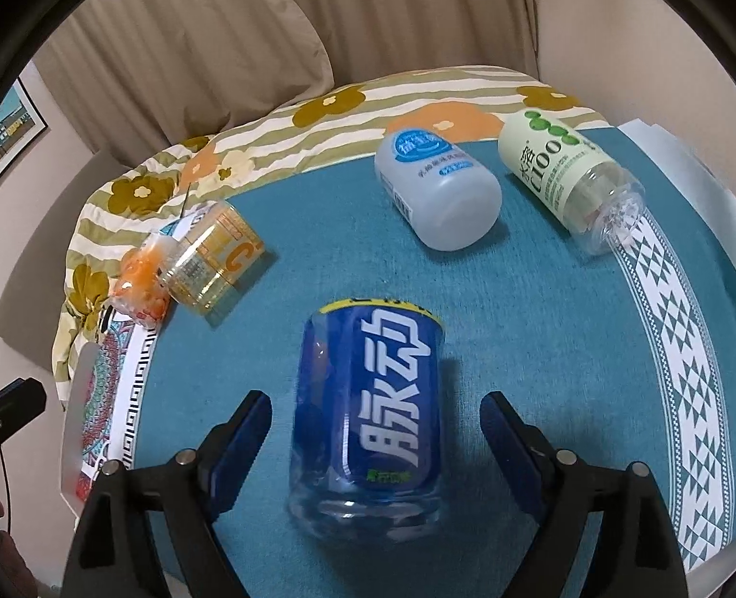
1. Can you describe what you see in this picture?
A black gripper reaches over a table with several drink bottles on it, with floral striped fabric and brown curtains behind.
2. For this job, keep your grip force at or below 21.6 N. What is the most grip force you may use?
21.6 N
3. Of the two, the teal cloth at pixel (540, 326) and the spot at pixel (370, 417), which is closest to the camera? Return JSON.
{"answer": "spot at pixel (370, 417)"}
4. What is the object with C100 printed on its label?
It is a drink bottle.
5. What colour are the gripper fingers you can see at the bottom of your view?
Black
